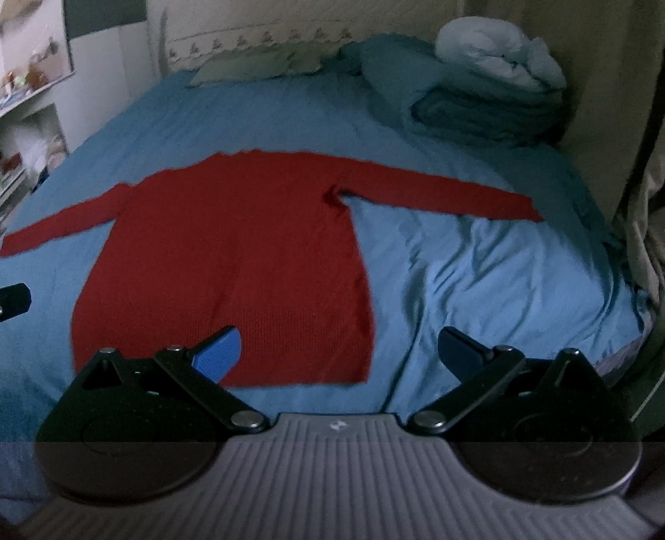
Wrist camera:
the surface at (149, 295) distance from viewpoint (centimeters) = 39
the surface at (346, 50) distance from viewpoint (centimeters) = 140
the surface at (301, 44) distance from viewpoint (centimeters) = 144
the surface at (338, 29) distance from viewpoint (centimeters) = 143
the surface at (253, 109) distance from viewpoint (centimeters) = 94
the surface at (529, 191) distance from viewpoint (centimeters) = 61
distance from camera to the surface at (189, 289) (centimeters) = 40
